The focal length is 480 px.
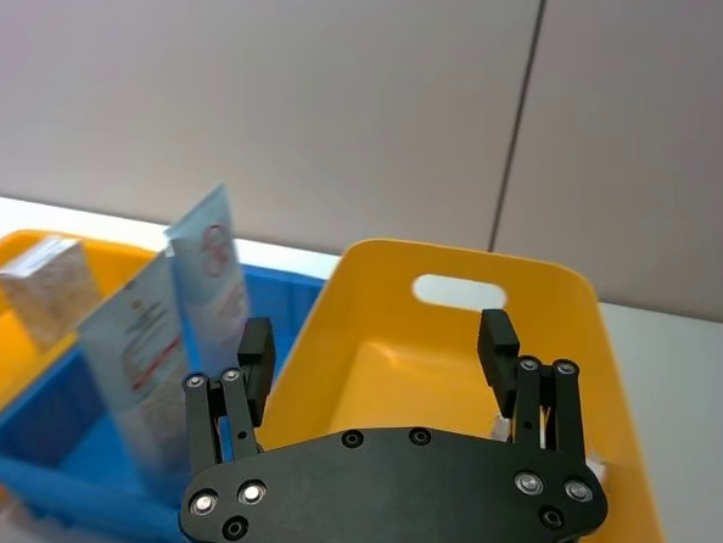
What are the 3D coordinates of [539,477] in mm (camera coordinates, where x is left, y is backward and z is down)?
(-41, -108, 47)

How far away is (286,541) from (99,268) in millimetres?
454

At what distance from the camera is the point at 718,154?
39.9 cm

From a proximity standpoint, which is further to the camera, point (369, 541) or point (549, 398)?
point (549, 398)

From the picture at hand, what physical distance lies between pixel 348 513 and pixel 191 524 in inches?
1.38

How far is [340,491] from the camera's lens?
10.7 cm

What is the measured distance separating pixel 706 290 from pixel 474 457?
1.603 feet

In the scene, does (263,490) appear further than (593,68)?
No

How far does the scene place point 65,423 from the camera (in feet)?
1.155

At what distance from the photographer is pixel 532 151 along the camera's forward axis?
0.437 m

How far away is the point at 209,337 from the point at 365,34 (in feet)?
0.941

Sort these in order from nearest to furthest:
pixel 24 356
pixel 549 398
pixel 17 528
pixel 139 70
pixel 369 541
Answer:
pixel 369 541
pixel 549 398
pixel 17 528
pixel 24 356
pixel 139 70

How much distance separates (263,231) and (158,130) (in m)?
0.162

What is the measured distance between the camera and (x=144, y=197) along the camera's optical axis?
1.980 feet

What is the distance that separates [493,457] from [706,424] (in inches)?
15.66

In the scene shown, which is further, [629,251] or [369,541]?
[629,251]

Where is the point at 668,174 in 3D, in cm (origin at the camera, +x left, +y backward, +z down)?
(-27.1, -42.0, -8.5)

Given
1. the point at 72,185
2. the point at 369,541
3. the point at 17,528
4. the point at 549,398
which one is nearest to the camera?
the point at 369,541

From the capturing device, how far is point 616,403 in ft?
0.867

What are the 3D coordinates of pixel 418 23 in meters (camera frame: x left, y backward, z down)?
(-0.047, -0.399, -0.207)

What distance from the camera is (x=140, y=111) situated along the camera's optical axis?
527mm

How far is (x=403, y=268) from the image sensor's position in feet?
1.239

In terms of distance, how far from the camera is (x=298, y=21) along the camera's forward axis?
0.424 meters
